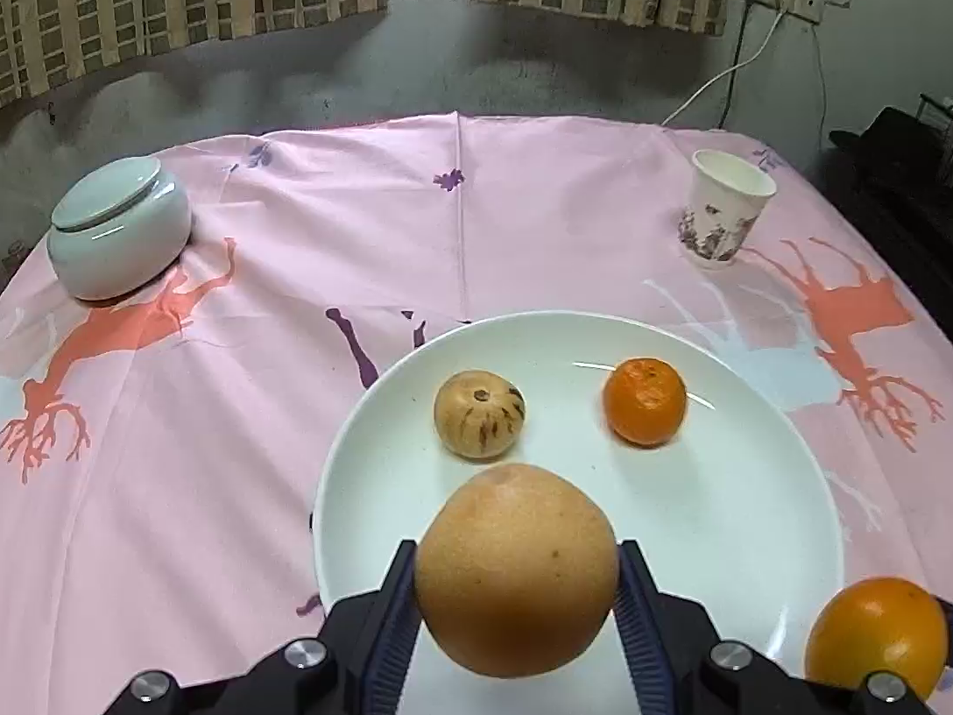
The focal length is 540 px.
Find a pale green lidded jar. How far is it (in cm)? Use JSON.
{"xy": [118, 228], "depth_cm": 31.2}
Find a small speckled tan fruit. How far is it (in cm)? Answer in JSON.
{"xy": [479, 414], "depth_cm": 25.9}
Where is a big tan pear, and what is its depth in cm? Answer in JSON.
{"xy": [517, 569], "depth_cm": 9.4}
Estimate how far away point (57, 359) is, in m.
0.303
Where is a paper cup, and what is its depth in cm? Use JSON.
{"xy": [727, 219], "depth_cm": 37.7}
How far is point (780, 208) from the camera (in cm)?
48.8
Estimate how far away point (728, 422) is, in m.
0.296
